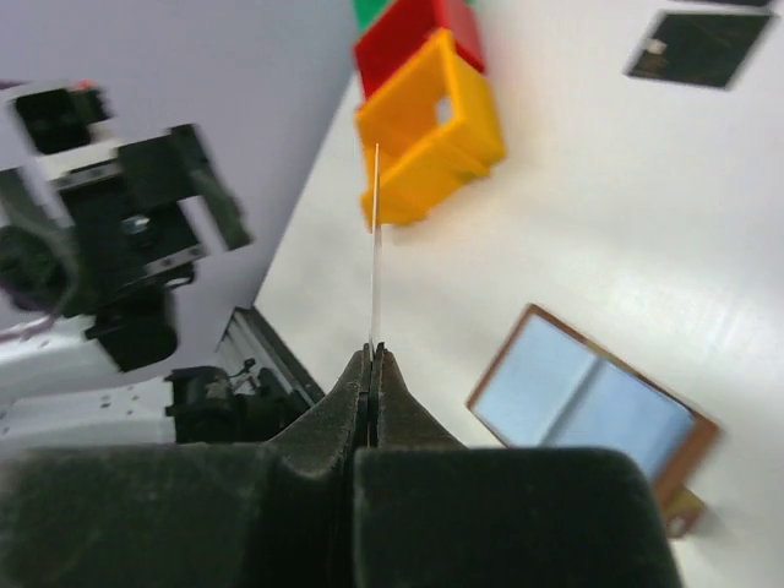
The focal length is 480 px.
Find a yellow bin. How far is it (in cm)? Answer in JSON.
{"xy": [456, 104], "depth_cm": 40.8}
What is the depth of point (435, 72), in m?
0.484
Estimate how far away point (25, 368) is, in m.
0.419
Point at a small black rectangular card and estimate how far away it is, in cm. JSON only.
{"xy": [698, 49], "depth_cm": 34.4}
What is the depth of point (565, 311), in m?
0.370
